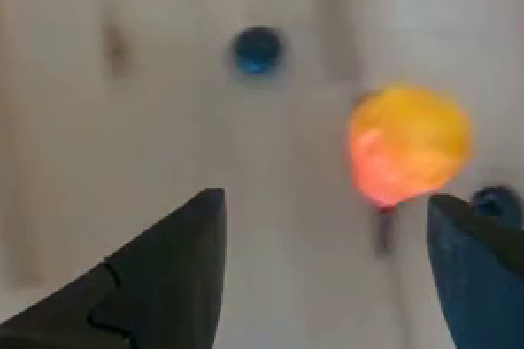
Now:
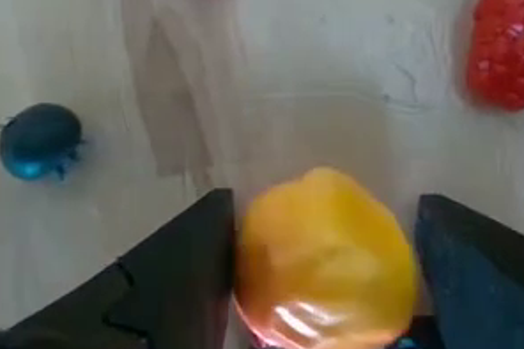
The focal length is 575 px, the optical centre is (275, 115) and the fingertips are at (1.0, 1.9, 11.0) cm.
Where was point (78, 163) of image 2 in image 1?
[277, 66]
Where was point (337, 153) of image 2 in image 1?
[448, 74]
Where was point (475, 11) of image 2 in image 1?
out of view
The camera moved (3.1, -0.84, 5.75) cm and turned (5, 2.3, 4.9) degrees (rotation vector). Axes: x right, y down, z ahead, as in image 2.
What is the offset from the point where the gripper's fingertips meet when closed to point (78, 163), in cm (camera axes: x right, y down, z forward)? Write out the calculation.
In image 1: (277, 66)
Lens distortion: small
Corrected for the turn = (277, 66) rotated by (-5, -2.3, -4.9) degrees = (252, 117)
Parallax in x = 252 - 78 = 174 px
Pixels from centre = 252 - 275 = -23 px
Depth = (focal length * move right - pixels from centre * move ahead) / parallax = (575 * 3.1 - (-23) * 5.75) / 174 = (1782.5 - (-132.25)) / 174 = 1914.75 / 174 = 11.0 cm
Right of the camera = (x - centre x) * depth / focal length = (78 - 275) * 11.0 / 575 = -3.8 cm
Down from the camera = (y - centre y) * depth / focal length = (163 - 115) * 11.0 / 575 = 0.9 cm
From the fingertips = (right, down, depth) - fingertips = (-3.8, 0.9, 11.0) - (1.0, 1.9, 11.0) = (-4.8, -1.0, 0.0) cm
Would the fingertips close on that exact spot? maybe
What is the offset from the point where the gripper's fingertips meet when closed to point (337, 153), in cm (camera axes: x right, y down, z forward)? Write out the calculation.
In image 1: (448, 74)
Lens distortion: small
Corrected for the turn = (448, 74) rotated by (-5, -2.3, -4.9) degrees = (421, 111)
Parallax in x = 421 - 337 = 84 px
Pixels from centre = 421 - 275 = 146 px
Depth = (focal length * move right - pixels from centre * move ahead) / parallax = (575 * 3.1 - 146 * 5.75) / 84 = (1782.5 - 839.5) / 84 = 943 / 84 = 11.2 cm
Right of the camera = (x - centre x) * depth / focal length = (337 - 275) * 11.2 / 575 = 1.2 cm
Down from the camera = (y - centre y) * depth / focal length = (153 - 115) * 11.2 / 575 = 0.7 cm
From the fingertips = (right, down, depth) - fingertips = (1.2, 0.7, 11.2) - (1.0, 1.9, 11.0) = (0.2, -1.2, 0.2) cm
Would the fingertips close on that exact spot? maybe
